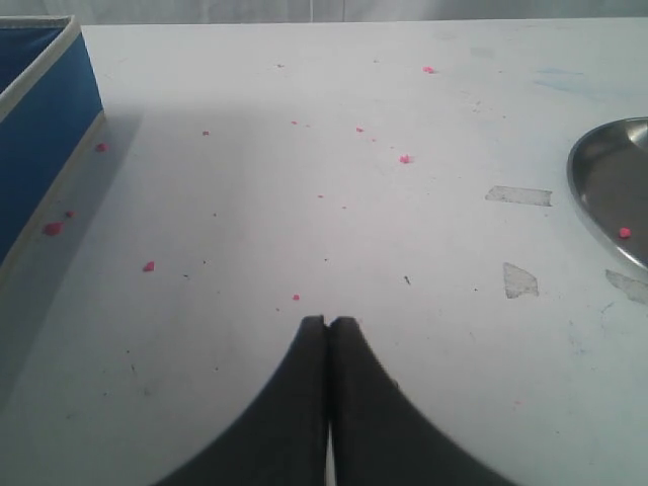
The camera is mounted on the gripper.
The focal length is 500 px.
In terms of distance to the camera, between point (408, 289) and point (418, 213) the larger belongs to point (418, 213).
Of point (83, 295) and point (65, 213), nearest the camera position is point (83, 295).
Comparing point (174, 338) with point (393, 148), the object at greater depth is point (393, 148).
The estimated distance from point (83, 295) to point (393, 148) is 10.8 inches.
